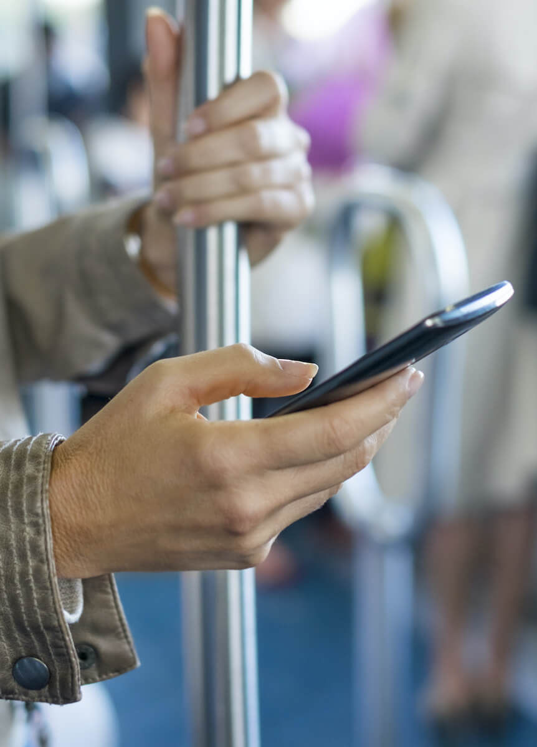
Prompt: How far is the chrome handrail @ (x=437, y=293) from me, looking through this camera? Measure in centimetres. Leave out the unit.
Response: 113.2

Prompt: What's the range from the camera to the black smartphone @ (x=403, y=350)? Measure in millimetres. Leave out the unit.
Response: 535

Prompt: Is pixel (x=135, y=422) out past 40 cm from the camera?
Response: yes

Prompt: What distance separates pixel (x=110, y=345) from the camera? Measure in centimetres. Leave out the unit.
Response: 92.1

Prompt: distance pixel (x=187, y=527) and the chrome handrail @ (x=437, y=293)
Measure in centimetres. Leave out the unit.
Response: 61.4

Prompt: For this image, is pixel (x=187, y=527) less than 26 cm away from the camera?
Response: no

